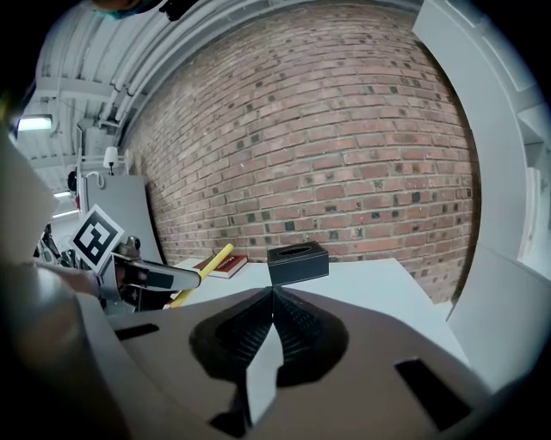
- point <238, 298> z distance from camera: 0.08 meters
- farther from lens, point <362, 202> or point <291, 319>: Point <362, 202>
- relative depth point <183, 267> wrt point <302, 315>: 0.59 meters
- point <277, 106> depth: 0.45 meters
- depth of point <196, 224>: 0.72 meters
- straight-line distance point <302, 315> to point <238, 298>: 0.05 meters
